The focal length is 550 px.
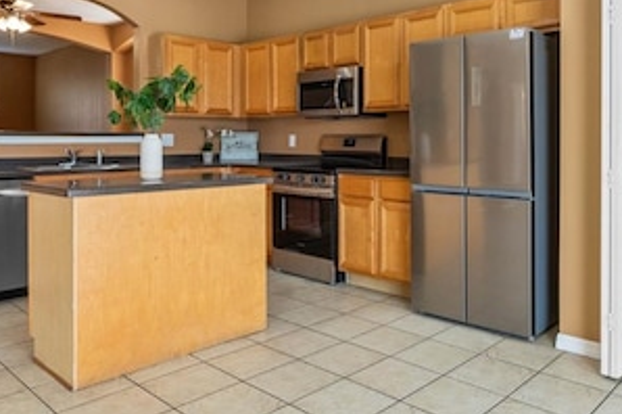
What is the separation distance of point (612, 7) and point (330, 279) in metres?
2.97

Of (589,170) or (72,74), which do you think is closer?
(589,170)

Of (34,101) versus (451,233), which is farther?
(34,101)

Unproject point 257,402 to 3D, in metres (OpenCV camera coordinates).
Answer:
(-0.21, 0.85, 2.62)

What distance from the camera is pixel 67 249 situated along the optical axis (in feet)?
9.19

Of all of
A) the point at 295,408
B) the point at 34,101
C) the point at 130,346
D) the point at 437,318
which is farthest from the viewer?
the point at 34,101

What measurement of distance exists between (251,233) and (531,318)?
5.66ft

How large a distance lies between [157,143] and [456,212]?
6.05ft

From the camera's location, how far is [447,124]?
3.40 meters

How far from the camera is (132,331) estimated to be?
301cm

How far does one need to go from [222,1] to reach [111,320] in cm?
407

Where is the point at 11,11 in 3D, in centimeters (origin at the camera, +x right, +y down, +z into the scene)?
(-239, -162, 468)

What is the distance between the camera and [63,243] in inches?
112

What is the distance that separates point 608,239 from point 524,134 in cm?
79

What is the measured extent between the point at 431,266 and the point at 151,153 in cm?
187

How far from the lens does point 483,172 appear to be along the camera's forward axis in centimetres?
325

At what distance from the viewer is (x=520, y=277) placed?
315 cm

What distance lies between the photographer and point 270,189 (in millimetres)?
5077

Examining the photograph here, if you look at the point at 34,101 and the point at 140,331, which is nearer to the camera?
the point at 140,331

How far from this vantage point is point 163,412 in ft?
8.50

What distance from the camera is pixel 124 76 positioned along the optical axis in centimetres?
545

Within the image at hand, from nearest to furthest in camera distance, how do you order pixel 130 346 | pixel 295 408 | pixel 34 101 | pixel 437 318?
pixel 295 408, pixel 130 346, pixel 437 318, pixel 34 101

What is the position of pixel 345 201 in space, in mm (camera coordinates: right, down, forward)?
(307, -64, 4393)
